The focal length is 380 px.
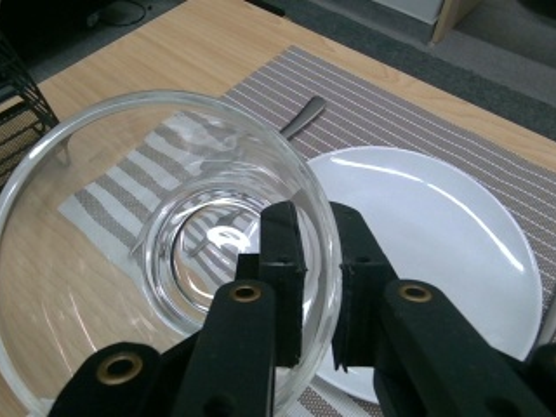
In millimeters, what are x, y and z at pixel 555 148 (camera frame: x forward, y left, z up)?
(348, -256, 55)

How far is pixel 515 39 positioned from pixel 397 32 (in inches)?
17.16

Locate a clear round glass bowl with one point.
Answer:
(158, 235)

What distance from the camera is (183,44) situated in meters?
0.441

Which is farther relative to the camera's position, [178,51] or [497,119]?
[178,51]

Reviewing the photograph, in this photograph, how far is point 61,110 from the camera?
1.252 ft

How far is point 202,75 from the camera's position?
0.408 m

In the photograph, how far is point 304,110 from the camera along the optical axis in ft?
1.207

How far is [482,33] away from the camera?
1434 mm

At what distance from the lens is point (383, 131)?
1.184ft

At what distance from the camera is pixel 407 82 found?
0.401 m

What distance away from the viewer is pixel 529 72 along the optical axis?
1.305m

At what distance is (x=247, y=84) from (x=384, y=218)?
8.13 inches

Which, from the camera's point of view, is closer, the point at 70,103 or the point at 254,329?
the point at 254,329

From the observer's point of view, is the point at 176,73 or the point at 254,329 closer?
the point at 254,329

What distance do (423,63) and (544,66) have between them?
1.373ft

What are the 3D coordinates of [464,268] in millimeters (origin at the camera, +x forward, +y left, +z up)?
(277, -137, -44)

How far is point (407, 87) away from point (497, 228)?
18.3cm
